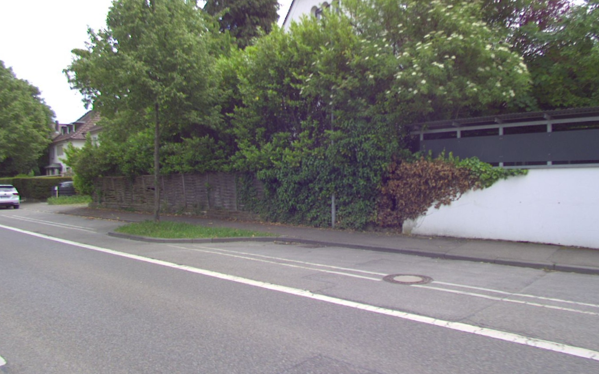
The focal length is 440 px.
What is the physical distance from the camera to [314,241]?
11191 mm

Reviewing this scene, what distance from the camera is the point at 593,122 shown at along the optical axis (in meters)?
9.65

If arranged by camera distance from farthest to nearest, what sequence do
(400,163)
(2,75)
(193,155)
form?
1. (2,75)
2. (193,155)
3. (400,163)

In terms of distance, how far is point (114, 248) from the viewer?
11.1 m

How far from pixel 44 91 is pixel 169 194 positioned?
169ft

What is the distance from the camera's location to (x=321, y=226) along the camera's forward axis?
42.5ft

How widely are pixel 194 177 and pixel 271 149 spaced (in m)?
5.51

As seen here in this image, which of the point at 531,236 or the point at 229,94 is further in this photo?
the point at 229,94

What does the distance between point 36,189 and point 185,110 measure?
27327mm

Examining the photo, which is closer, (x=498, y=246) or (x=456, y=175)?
(x=498, y=246)

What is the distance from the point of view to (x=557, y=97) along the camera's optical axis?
13.5m

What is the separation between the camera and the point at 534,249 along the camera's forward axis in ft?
28.4

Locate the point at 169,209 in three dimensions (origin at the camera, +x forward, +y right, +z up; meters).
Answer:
(19.74, -5.70, -0.96)

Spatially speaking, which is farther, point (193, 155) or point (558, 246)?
point (193, 155)

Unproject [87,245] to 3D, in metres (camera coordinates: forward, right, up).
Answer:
(11.57, -5.39, -1.45)

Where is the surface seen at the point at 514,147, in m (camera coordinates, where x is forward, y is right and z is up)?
(9.53, 4.77, 0.85)

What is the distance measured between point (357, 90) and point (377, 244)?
3.82 metres

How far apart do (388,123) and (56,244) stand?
9152 millimetres

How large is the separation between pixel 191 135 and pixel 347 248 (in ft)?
33.9

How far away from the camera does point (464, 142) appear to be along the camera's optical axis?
10325 mm

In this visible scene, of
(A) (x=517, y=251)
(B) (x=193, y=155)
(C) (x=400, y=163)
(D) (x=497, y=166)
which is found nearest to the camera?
(A) (x=517, y=251)

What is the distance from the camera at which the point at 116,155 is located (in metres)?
21.3

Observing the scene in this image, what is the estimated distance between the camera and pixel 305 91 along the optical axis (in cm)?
1429
